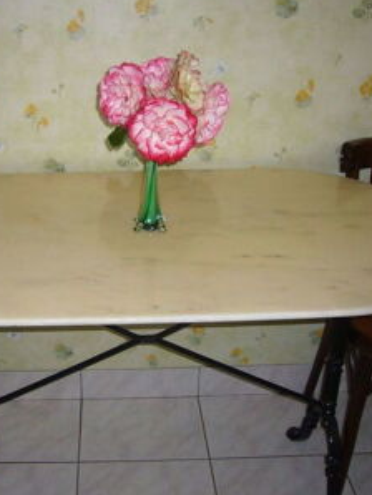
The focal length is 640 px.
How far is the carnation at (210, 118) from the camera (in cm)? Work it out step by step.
Edges: (222, 83), (199, 146)
Actual size ≈ 12.5 cm
Apparent size = √((222 − 199)² + (146 − 83)²) = 67 px
Depth = focal length × actual size ÷ apparent size = 640 × 12.5 ÷ 67 = 119.4 cm
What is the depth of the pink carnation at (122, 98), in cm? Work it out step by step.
Edges: (123, 62), (123, 126)
Actual size ≈ 11.4 cm
Apparent size = 126 − 62 = 64 px
Depth = focal length × actual size ÷ apparent size = 640 × 11.4 ÷ 64 = 114.0 cm
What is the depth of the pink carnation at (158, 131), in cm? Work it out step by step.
Edges: (127, 131), (196, 131)
Actual size ≈ 12.3 cm
Apparent size = 196 − 127 = 69 px
Depth = focal length × actual size ÷ apparent size = 640 × 12.3 ÷ 69 = 114.1 cm
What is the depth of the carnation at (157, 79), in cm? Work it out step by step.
Edges: (158, 56), (158, 97)
Actual size ≈ 7.5 cm
Apparent size = 97 − 56 = 41 px
Depth = focal length × actual size ÷ apparent size = 640 × 7.5 ÷ 41 = 117.1 cm
